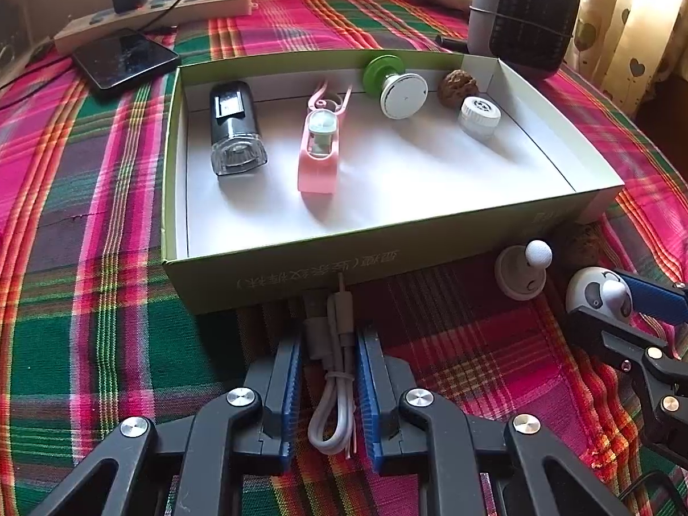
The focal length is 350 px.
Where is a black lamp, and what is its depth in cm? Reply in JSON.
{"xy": [234, 127], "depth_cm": 16.1}
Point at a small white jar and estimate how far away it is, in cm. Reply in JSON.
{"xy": [477, 116], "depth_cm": 20.1}
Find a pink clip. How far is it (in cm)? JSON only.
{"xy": [320, 144], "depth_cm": 16.4}
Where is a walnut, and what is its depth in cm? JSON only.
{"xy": [456, 84], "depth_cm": 21.3}
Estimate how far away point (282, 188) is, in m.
0.168
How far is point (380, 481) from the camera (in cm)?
9.7
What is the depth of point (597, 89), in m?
0.351
